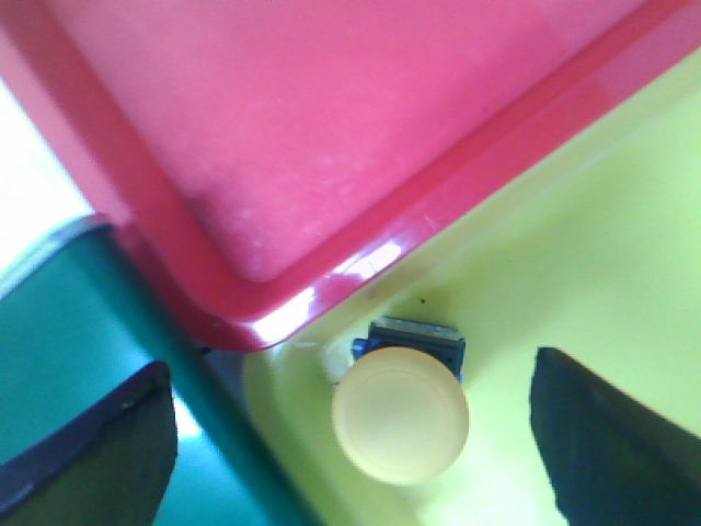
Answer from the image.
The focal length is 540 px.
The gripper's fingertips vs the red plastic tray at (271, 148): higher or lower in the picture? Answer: lower
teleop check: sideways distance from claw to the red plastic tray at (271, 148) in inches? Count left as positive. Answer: 1.4
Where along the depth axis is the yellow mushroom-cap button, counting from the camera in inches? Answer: 6.0
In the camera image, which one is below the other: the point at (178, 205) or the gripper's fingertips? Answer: the gripper's fingertips
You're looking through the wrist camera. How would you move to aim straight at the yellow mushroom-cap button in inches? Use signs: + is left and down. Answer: (-0.5, 0.9)
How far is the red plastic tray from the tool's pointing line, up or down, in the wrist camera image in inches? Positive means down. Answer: -1.2
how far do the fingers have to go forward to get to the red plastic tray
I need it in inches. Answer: 5.2
